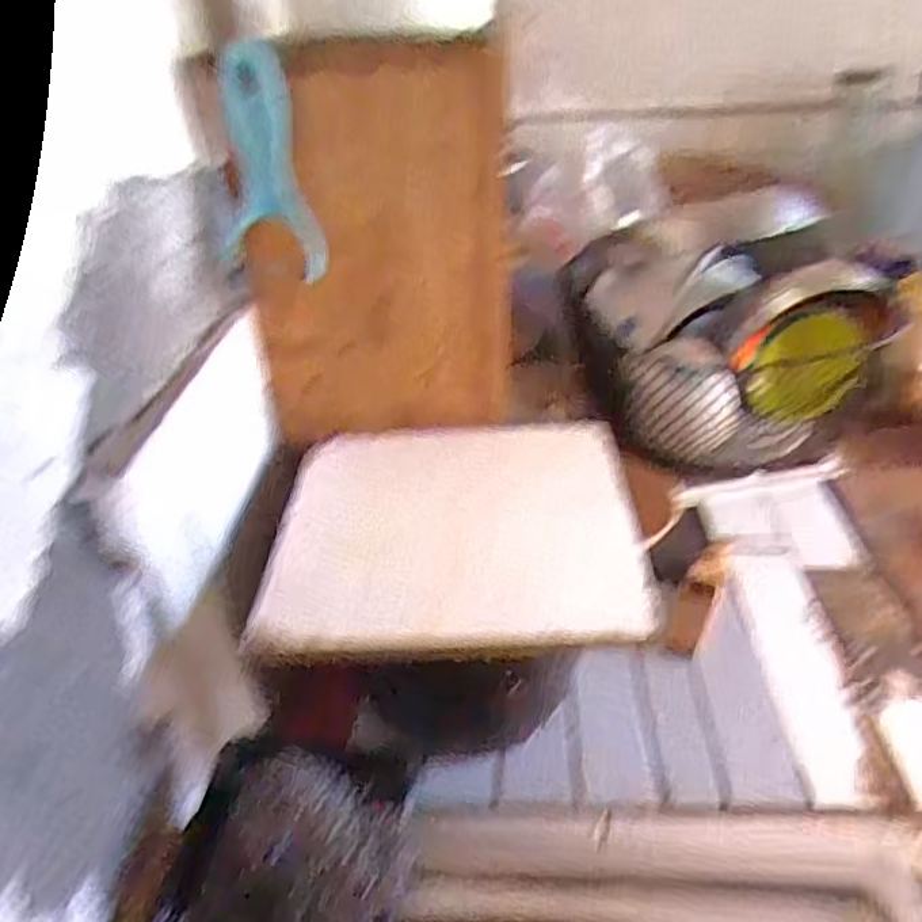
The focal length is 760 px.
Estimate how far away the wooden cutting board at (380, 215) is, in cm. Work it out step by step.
Endpoints: (372, 39), (382, 430)
True size ≈ 24.7 cm
Size in the image = sqrt((382 - 372)^2 + (430 - 39)^2) = 391 px
Depth = focal length * true size / size in the image = 760 * 24.7 / 391 = 48.0 cm
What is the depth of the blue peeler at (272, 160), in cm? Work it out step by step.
Endpoints: (228, 44), (235, 261)
True size ≈ 12.6 cm
Size in the image = sqrt((235 - 228)^2 + (261 - 44)^2) = 217 px
Depth = focal length * true size / size in the image = 760 * 12.6 / 217 = 44.1 cm
